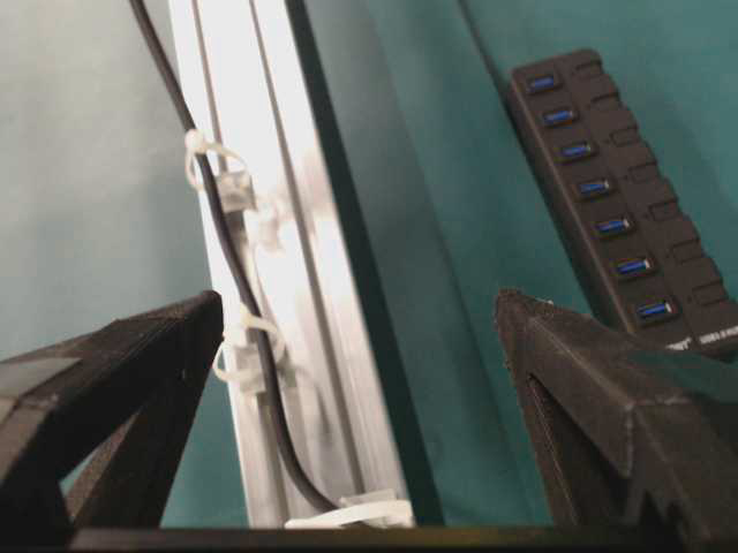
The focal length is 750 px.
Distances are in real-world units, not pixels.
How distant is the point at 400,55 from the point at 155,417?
30.2 cm

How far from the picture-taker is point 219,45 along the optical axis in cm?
38.0

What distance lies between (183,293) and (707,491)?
11.77 inches

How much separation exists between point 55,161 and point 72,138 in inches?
0.62

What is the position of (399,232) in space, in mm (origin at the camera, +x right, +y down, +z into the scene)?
(16, -26, 345)

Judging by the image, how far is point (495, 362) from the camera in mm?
315

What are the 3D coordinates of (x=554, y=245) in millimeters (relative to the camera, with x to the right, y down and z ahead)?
(85, -19, 336)

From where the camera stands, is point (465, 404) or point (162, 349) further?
point (465, 404)

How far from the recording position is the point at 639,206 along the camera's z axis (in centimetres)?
32.7

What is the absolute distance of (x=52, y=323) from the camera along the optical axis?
353 mm

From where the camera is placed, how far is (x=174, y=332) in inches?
5.03

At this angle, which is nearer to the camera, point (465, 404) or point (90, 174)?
point (465, 404)

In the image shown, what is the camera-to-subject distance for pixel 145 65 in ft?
1.37

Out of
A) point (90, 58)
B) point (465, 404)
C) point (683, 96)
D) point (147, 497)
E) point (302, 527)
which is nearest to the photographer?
point (147, 497)

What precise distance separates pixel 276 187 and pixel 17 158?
0.16 meters

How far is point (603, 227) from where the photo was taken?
1.066ft

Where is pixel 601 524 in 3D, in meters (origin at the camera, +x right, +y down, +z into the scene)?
(0.036, 0.036, 0.112)

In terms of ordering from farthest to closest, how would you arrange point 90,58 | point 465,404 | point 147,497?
point 90,58 > point 465,404 > point 147,497

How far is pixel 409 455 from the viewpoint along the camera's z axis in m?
0.30

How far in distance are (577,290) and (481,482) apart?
9.4 cm

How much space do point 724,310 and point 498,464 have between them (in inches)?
4.37

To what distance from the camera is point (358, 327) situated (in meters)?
0.30
